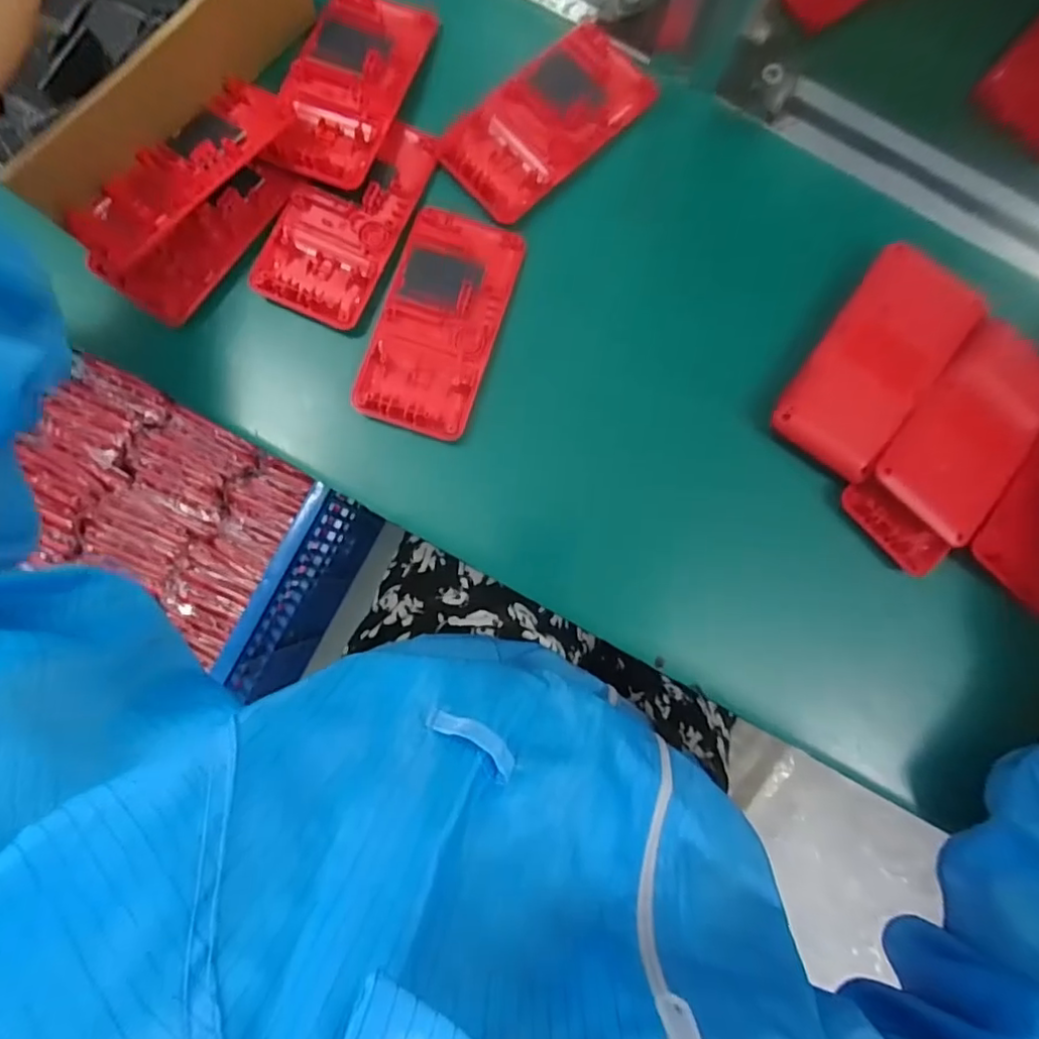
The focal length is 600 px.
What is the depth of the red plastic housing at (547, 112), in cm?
32.9
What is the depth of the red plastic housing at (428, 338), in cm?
32.0
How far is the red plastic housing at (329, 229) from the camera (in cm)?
32.3
